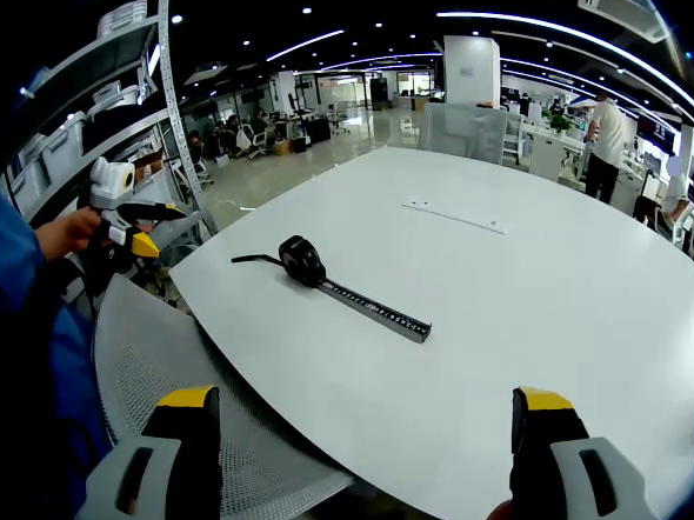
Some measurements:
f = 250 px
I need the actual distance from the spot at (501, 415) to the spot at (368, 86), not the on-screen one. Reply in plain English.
As the crow flies, the spot at (501, 415) to the spot at (368, 86) is 7211 millimeters.
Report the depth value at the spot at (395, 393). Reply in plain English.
In camera coordinates, the spot at (395, 393) has a depth of 286 millimeters.
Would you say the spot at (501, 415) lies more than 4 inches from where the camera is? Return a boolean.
true
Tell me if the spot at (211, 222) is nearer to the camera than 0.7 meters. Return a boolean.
false
